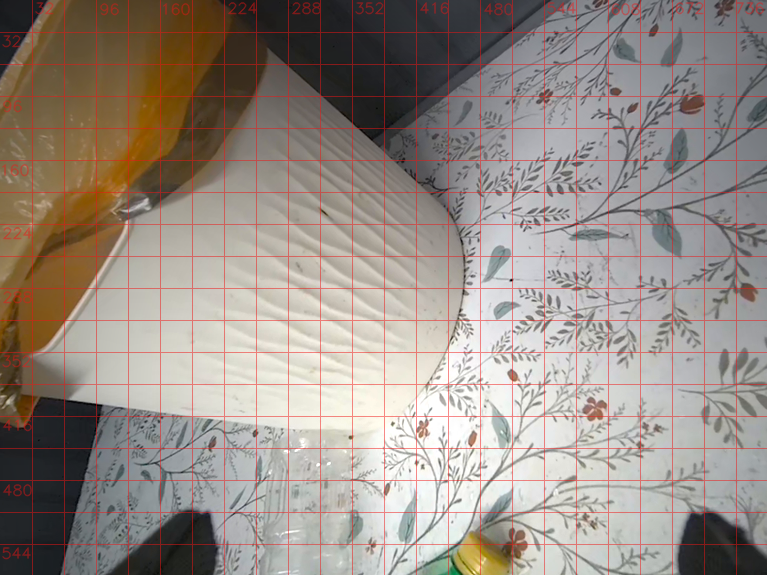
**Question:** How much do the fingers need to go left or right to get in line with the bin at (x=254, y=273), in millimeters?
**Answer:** 100 millimeters left.

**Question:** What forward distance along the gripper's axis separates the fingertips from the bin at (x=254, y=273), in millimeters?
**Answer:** 181 millimeters.

